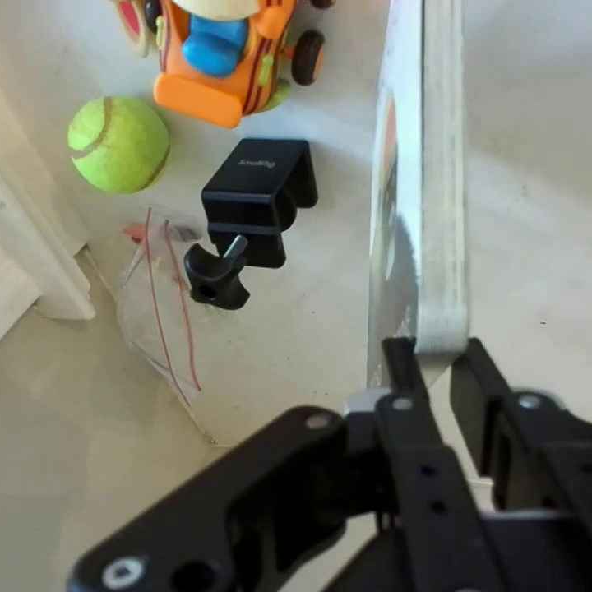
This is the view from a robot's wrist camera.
Operator: Which lies at a shorter distance from the camera: the black clamp at pixel (258, 194) or the orange toy car at pixel (224, 62)?
a. the orange toy car b. the black clamp
Robot: a
Operator: is the tennis ball at pixel (118, 143) over 1.5 inches wide
a. Yes b. No
Robot: a
